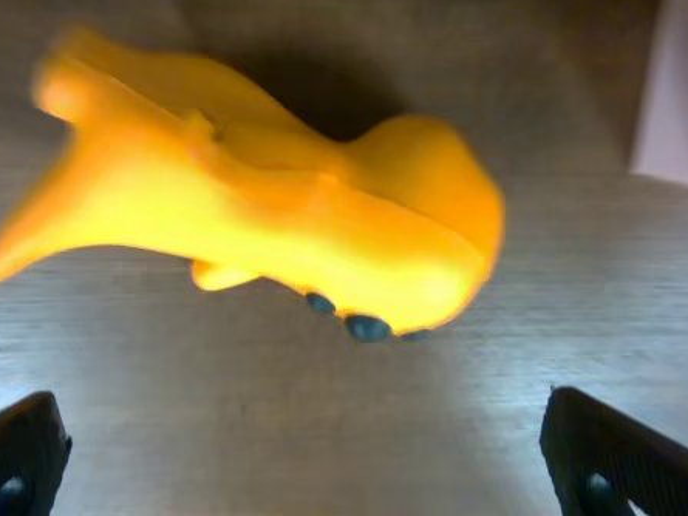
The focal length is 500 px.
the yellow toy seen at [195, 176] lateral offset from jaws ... left by 1 in
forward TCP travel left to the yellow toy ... 2 in
